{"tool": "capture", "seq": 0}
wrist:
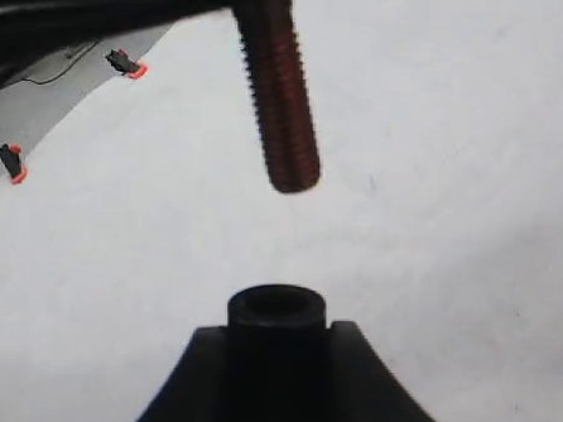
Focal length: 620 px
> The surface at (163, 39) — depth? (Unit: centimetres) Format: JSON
{"value_cm": 56.8}
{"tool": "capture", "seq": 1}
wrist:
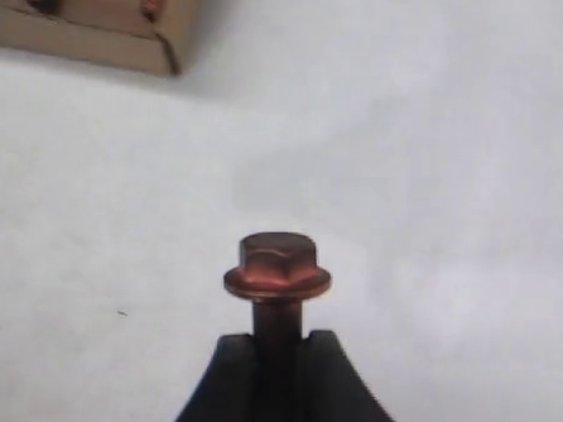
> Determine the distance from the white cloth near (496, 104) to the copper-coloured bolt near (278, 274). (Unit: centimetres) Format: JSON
{"value_cm": 15.2}
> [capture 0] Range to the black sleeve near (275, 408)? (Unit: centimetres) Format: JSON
{"value_cm": 10.6}
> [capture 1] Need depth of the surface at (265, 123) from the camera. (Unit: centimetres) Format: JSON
{"value_cm": 21.1}
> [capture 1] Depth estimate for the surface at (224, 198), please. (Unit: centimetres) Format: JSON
{"value_cm": 21.2}
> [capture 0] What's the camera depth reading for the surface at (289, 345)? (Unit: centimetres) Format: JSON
{"value_cm": 10.3}
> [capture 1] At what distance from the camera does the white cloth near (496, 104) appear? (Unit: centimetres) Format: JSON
{"value_cm": 22.0}
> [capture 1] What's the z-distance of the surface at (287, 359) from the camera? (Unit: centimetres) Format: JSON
{"value_cm": 10.2}
